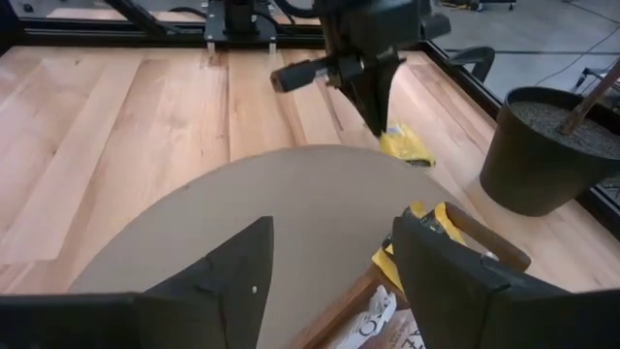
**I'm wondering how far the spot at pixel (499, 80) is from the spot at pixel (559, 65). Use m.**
approximately 0.862 m

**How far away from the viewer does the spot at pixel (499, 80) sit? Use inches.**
approximately 101.3 in

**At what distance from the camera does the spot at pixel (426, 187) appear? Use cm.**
approximately 35.3 cm

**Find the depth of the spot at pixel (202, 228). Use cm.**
approximately 28.6 cm

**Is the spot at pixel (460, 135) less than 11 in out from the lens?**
no

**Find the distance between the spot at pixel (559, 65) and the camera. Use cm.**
approximately 289.5 cm

